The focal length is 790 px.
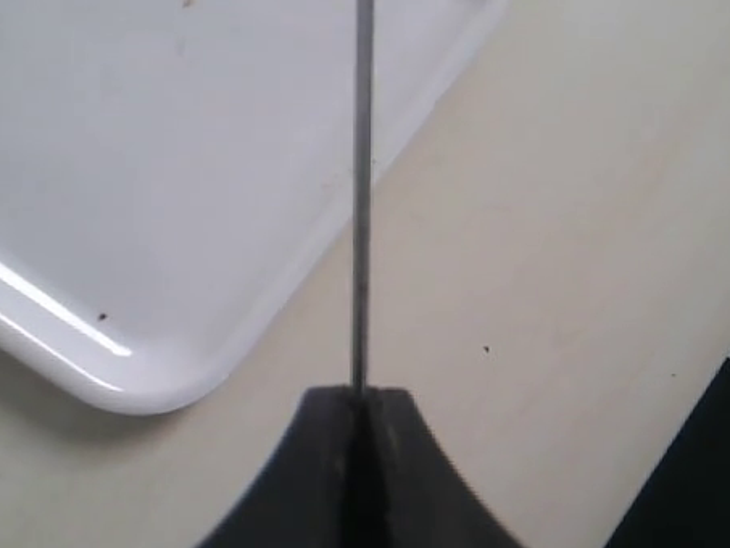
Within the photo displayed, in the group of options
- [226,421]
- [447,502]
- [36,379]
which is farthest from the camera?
[226,421]

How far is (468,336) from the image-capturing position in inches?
10.68

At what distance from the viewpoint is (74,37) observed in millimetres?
214

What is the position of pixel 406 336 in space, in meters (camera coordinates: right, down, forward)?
(0.014, 0.020, 0.262)

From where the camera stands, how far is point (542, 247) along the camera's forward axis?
27.9cm

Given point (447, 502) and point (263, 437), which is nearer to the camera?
point (447, 502)

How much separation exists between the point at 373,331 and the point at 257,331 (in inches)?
1.61

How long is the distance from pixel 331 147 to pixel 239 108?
1.21 inches

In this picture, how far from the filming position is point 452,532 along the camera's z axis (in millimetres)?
80

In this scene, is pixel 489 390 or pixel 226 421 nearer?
pixel 226 421

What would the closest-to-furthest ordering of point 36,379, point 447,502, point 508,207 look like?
point 447,502 → point 36,379 → point 508,207

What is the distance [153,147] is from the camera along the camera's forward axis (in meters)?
0.224

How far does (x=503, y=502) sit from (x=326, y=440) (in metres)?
0.200

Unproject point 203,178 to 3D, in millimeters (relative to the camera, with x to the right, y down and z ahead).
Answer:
(-47, -28, 231)

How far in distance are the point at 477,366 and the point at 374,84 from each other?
0.101 meters

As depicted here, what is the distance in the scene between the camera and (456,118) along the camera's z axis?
0.859 feet

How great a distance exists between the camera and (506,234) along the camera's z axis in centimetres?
27.4

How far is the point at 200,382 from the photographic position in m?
0.230

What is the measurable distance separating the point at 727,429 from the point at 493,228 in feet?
0.871

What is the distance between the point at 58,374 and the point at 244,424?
0.188 ft

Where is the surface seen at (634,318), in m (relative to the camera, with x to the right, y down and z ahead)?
(0.100, 0.016, 0.298)

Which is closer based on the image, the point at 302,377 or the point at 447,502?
the point at 447,502

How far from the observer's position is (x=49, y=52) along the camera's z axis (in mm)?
211
